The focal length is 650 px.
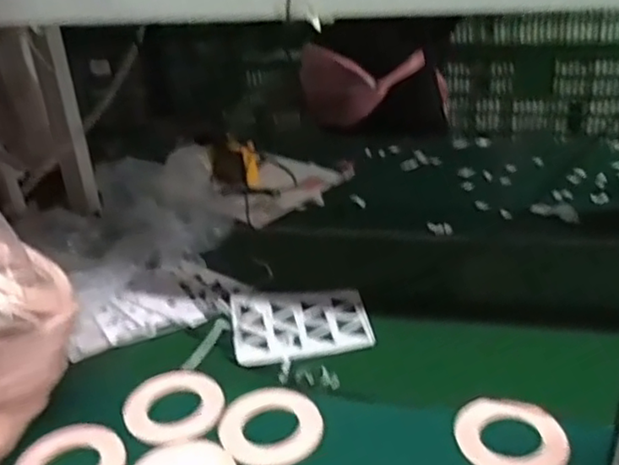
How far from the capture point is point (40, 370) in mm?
642

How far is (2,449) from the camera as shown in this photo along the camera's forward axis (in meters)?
0.621

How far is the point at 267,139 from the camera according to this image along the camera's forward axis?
82.90 inches

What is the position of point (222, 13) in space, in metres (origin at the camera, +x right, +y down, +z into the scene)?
(-0.072, -0.182, 0.539)

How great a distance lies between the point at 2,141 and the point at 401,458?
2.782ft

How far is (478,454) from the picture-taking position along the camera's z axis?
0.613 metres

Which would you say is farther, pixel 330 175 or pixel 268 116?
pixel 268 116

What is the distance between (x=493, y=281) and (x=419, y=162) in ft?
0.928

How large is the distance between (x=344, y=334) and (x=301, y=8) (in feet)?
1.400

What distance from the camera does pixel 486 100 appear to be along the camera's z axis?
2.016 metres

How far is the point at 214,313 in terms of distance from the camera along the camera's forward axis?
86.2 centimetres

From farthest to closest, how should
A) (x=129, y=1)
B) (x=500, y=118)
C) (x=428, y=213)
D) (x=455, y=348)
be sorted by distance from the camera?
(x=500, y=118) > (x=428, y=213) > (x=455, y=348) > (x=129, y=1)

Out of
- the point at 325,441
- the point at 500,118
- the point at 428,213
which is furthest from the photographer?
the point at 500,118

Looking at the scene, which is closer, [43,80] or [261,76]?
[43,80]

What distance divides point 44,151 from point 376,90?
0.685 m

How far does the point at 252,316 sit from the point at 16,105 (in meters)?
0.599

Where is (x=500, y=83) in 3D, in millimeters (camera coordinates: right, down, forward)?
(582, -456, 1970)

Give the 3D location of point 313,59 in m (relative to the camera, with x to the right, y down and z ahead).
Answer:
(0.009, -0.384, 1.434)

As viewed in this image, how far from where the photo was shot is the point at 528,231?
1.042m

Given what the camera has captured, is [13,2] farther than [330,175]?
No

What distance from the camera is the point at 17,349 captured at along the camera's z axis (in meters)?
0.610

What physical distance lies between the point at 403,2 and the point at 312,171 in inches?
27.99

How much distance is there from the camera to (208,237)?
1.007m
